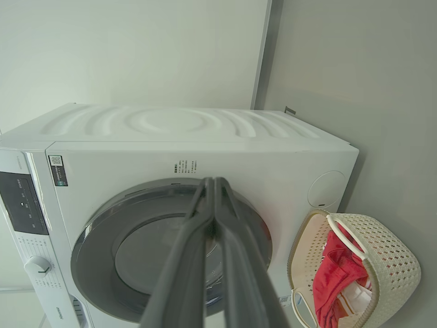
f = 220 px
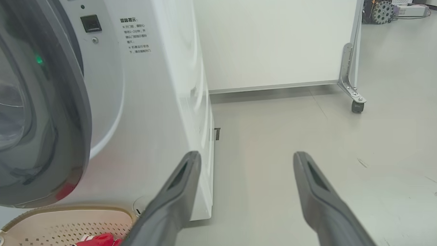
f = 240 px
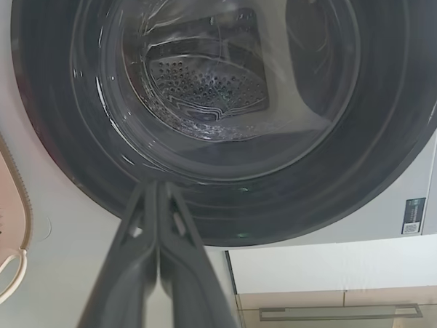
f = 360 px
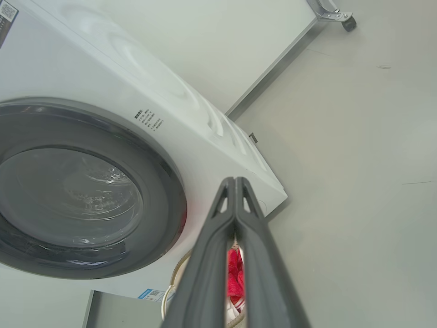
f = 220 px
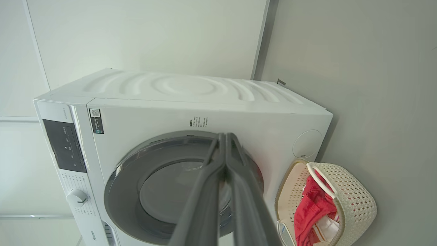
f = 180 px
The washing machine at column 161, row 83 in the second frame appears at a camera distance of 13.7 in.
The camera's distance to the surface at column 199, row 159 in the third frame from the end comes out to 19.2 in.
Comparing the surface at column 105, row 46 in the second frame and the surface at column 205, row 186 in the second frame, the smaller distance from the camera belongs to the surface at column 105, row 46 in the second frame.
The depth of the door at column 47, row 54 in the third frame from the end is 13.7 in.
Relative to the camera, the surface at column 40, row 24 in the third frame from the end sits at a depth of 12.9 in.
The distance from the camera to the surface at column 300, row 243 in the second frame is 18.9 in.
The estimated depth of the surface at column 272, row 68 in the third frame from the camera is 16.9 in.
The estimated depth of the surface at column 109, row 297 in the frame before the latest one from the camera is 45.4 in.
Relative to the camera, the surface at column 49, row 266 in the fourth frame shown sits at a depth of 20.4 in.
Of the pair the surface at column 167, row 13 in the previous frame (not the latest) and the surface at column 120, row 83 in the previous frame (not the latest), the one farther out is the surface at column 167, row 13 in the previous frame (not the latest).
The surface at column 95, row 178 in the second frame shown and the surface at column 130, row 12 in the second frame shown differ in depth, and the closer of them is the surface at column 130, row 12 in the second frame shown.
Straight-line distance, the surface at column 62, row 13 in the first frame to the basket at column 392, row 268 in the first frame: 44.7 in.
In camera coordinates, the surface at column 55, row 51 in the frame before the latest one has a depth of 12.6 in.
